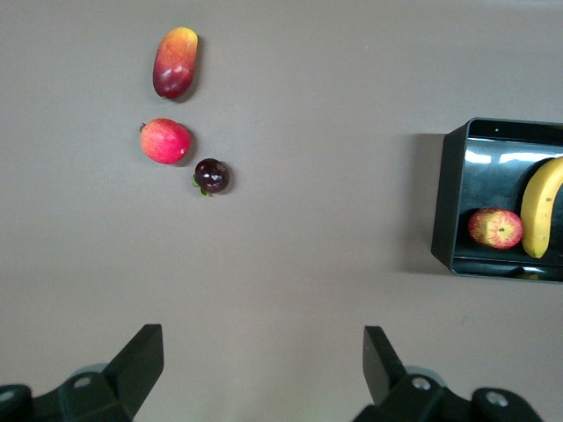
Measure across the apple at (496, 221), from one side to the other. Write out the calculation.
True span ≈ 6.3 cm
Edge pixels: (491, 246), (500, 208)
Span in pixels = √((500 − 491)² + (246 − 208)²) = 39 px
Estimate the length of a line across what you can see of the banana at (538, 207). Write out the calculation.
True span ≈ 16.6 cm
Edge pixels: (528, 253), (550, 159)
Span in pixels = √((550 − 528)² + (253 − 159)²) = 97 px
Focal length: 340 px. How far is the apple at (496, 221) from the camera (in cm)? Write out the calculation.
Distance = focal length × true span / span in pixels = 340 × 6.3 / 39 = 54.9 cm
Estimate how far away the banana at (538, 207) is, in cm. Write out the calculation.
Distance = focal length × true span / span in pixels = 340 × 16.6 / 97 = 58.2 cm
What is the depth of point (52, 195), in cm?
64.1
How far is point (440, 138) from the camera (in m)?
0.61
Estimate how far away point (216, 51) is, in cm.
60.4
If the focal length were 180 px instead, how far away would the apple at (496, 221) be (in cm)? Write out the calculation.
Distance = focal length × true span / span in pixels = 180 × 6.3 / 39 = 29.1 cm
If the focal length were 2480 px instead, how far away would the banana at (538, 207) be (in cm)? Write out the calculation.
Distance = focal length × true span / span in pixels = 2480 × 16.6 / 97 = 424.4 cm
